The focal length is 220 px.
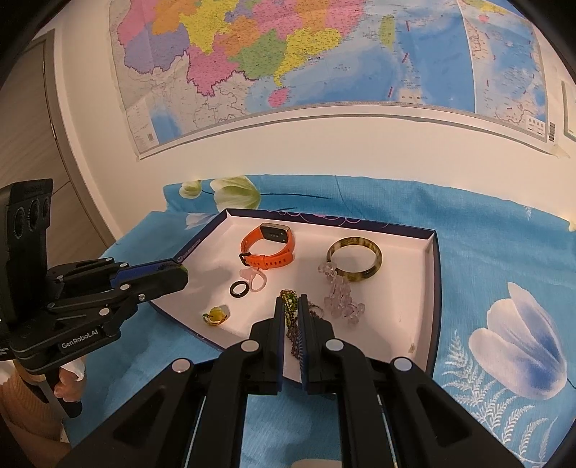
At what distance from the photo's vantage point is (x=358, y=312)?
0.18m

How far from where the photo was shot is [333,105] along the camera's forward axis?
0.25 meters

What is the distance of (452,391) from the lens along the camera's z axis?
0.353ft

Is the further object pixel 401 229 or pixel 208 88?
pixel 208 88

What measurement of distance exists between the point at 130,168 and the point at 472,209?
90.3 cm

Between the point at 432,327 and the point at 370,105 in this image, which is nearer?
the point at 432,327

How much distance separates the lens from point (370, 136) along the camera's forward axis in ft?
0.85

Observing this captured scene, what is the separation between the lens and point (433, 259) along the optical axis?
191mm

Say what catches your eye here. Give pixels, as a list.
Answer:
- green beaded bracelet [290, 306]
- door [32, 144]
- black ring [238, 289]
- yellow ring [217, 315]

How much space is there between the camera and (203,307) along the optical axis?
0.748 feet

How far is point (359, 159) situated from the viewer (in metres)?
0.29

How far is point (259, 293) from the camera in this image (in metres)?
0.23

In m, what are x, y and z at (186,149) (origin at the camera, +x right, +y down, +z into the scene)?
(-0.228, -0.221, 0.417)

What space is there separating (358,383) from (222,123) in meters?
0.41

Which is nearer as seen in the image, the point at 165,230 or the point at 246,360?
the point at 246,360

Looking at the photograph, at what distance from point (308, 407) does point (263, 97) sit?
384 millimetres

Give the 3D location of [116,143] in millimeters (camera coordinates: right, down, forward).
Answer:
(-606, -369, 527)

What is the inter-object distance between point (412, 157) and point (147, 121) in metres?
0.58
